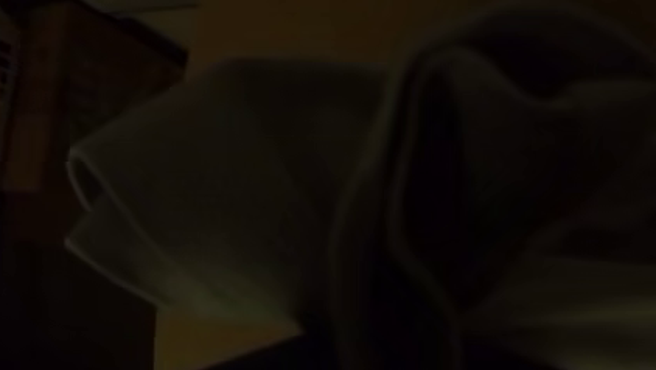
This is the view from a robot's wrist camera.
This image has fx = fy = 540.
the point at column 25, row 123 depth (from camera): 66.2 centimetres.
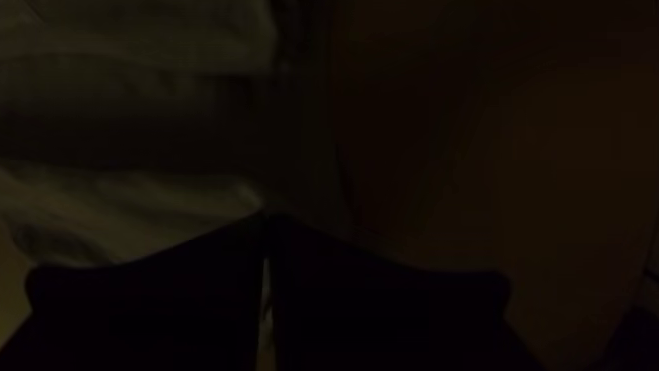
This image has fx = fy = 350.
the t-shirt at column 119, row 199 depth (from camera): 16.0 centimetres.
